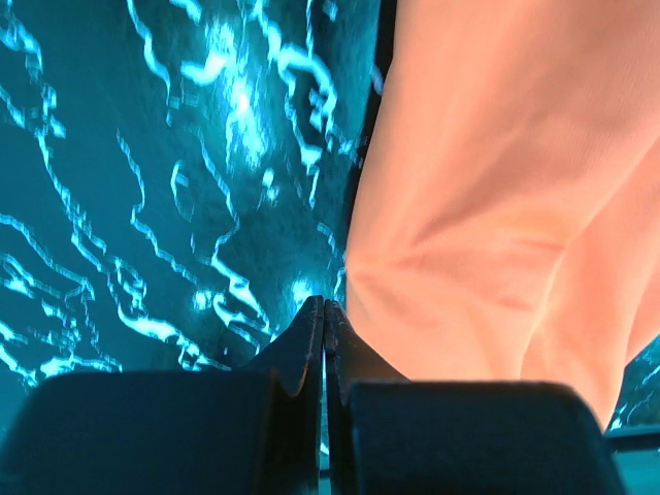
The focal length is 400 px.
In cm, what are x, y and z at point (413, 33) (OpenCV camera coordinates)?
(2.8, -7.4, 13.5)

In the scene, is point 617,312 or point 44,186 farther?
point 617,312

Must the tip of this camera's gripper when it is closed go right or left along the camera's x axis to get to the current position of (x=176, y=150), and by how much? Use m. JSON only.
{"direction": "left", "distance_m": 0.061}

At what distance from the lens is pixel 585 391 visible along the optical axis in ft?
0.76

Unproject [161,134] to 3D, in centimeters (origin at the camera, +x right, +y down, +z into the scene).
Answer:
(-6.8, -4.6, 15.9)

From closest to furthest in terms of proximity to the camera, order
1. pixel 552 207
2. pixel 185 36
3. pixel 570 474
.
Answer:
pixel 570 474, pixel 185 36, pixel 552 207

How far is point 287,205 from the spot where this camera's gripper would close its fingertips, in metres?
0.05

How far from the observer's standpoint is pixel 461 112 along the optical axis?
0.15 meters

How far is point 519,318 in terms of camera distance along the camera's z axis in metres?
0.20

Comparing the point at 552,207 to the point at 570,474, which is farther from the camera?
the point at 552,207

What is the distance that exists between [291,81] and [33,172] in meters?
0.12

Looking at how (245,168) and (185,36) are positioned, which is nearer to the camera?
(185,36)

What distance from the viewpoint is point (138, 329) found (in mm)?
231

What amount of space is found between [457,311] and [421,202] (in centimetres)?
6.1

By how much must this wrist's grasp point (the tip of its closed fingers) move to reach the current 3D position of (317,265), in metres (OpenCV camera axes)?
(-0.005, -0.012, 0.054)

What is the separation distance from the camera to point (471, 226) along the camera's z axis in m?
0.17

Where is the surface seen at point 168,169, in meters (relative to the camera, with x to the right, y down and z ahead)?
(-0.069, -0.034, 0.169)

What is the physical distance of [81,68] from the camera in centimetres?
14.3

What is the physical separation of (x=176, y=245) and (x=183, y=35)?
3.72 inches

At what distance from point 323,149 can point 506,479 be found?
14.7 centimetres

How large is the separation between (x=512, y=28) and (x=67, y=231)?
0.20 m

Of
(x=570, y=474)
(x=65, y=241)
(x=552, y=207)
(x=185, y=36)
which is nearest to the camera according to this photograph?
(x=570, y=474)

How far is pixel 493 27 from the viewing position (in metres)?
0.14

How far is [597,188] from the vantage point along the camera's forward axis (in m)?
0.16

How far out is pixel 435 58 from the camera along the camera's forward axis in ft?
0.46

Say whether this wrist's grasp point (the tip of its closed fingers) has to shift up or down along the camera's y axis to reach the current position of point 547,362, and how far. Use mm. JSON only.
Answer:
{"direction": "down", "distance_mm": 42}

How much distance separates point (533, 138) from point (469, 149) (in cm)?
2.4
